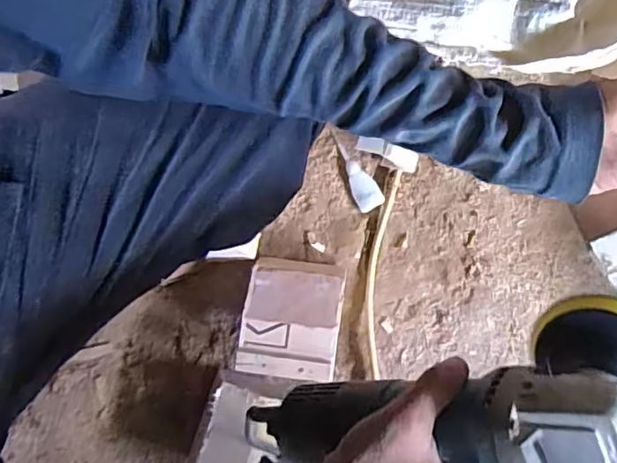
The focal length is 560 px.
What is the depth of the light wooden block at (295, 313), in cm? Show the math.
Edges: (296, 261), (281, 379)
True size ≈ 13.0 cm
Apparent size = √((296 − 281)² + (379 − 261)²) = 119 px
Distance from the camera = focal length × true size ÷ apparent size = 560 × 13.0 ÷ 119 = 61.2 cm
